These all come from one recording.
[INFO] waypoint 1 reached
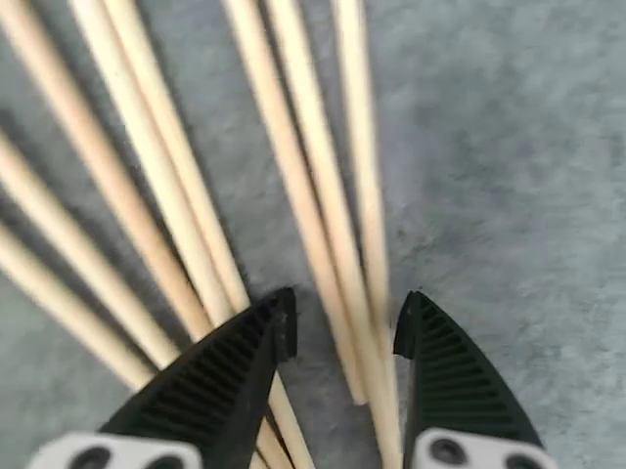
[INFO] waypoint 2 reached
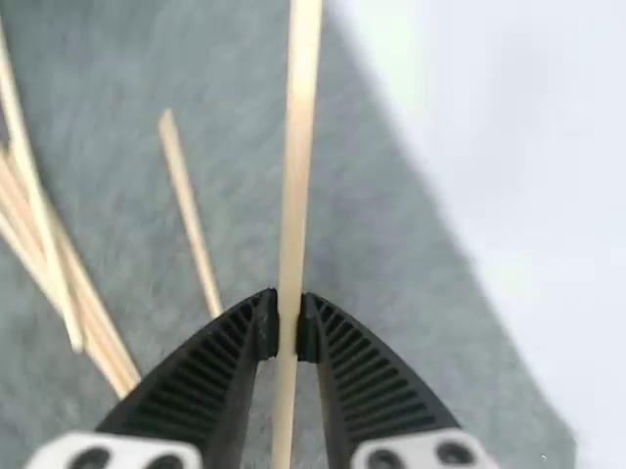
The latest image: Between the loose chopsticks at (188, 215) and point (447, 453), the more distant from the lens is the loose chopsticks at (188, 215).
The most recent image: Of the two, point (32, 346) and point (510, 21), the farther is point (510, 21).
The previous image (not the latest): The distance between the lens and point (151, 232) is 102 millimeters.
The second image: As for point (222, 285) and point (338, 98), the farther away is point (338, 98).
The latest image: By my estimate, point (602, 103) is 276 millimeters from the camera.
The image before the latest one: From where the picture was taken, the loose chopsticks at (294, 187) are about 108 millimeters away.
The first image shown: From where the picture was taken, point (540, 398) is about 157 millimeters away.
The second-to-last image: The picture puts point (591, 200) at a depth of 137 millimeters.
